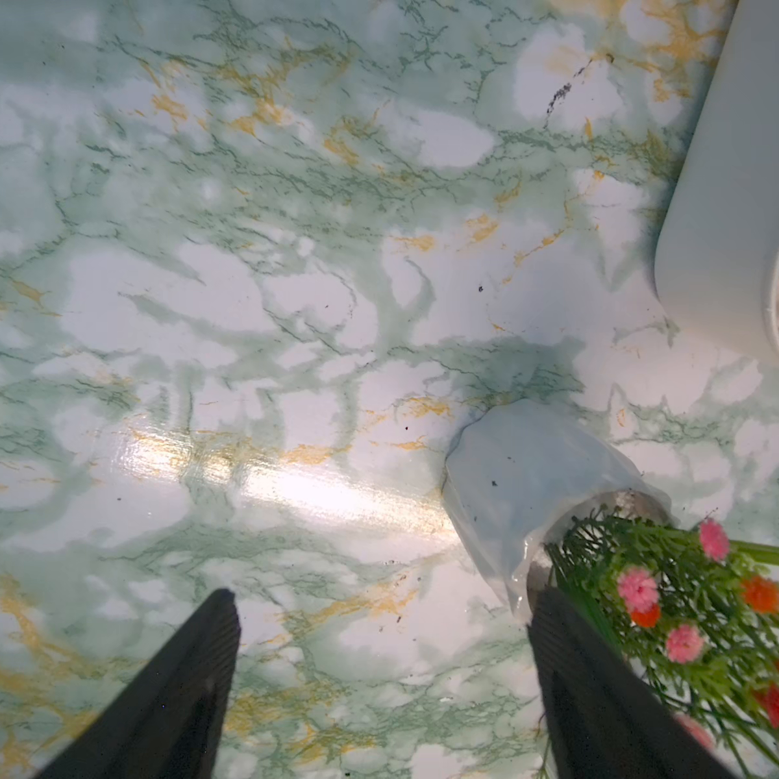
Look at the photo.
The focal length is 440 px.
The photo places the potted gypsophila at pixel 557,515 at a depth of 0.18 metres.
